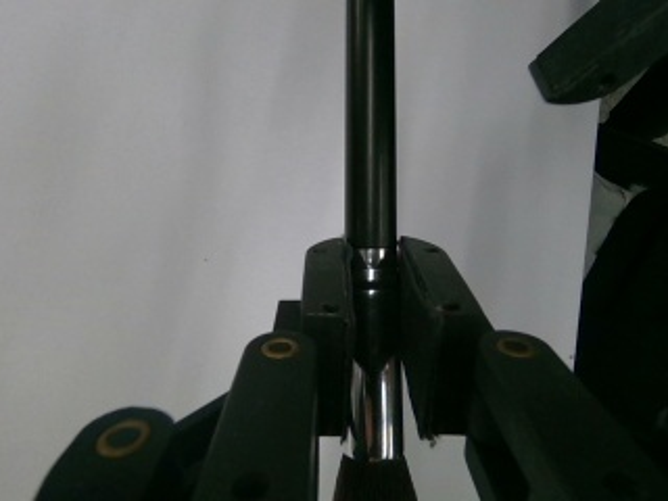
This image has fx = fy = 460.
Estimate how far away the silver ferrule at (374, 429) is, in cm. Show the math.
Physical span ≈ 1.6 cm
Edge pixels: (374, 374), (374, 460)
Span in pixels = 460 − 374 = 86 px
Distance from the camera = focal length × physical span ÷ span in pixels = 460 × 1.6 ÷ 86 = 8.6 cm
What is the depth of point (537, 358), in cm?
6.6
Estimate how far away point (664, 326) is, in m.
0.272
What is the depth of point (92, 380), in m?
0.182
